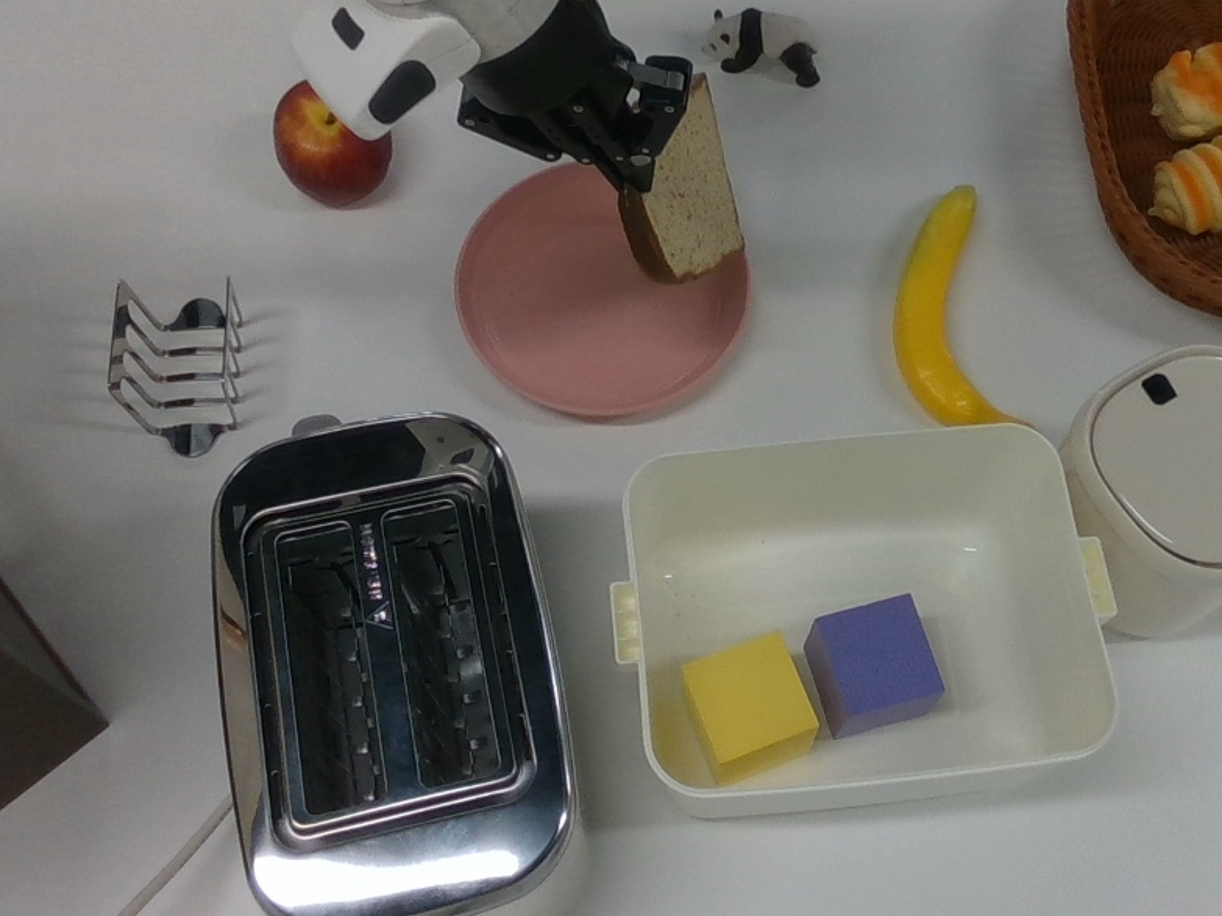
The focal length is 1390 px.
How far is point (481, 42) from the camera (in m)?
0.597
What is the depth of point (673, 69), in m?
0.687
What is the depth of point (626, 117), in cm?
74.0
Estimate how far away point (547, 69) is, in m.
0.635
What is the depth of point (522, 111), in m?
0.659
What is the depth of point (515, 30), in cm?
59.8
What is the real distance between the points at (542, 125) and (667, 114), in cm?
6.7
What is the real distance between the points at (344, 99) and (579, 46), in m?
0.112
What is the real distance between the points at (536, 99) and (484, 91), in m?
0.024
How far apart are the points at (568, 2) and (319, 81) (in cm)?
11.8
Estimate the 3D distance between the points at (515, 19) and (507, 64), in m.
0.032
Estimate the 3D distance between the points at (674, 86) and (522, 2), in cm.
11.6
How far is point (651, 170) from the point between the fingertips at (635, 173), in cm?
2.1
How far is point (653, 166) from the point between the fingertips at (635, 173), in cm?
2.2
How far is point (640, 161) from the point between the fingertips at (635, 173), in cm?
3.2
